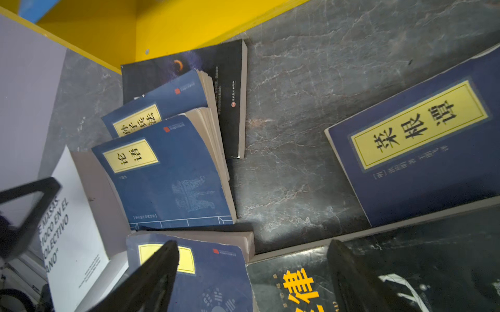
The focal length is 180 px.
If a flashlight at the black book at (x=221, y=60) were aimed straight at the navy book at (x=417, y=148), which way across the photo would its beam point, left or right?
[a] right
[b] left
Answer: [a]
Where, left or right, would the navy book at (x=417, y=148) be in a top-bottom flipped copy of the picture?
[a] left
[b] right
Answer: [b]
